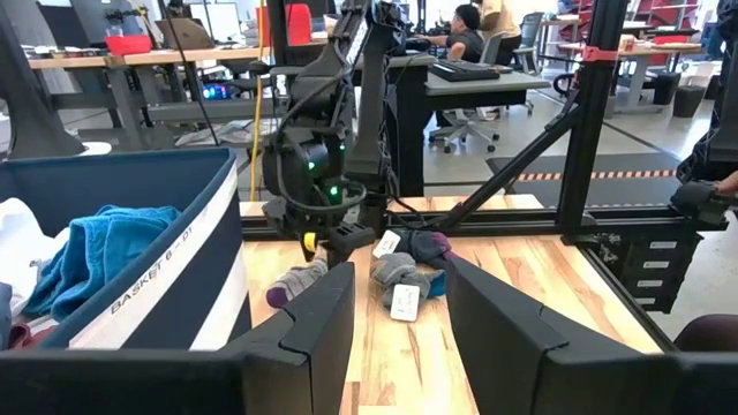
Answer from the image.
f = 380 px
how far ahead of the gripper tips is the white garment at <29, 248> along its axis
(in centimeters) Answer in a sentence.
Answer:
Moving straight along its axis, the tool tip reaches the level of the white garment at <29, 248> after 19.9 cm.
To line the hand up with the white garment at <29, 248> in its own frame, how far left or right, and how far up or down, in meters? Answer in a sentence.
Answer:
To center the white garment at <29, 248> on the tool axis, the gripper moves 0.315 m to the left and 0.088 m down.
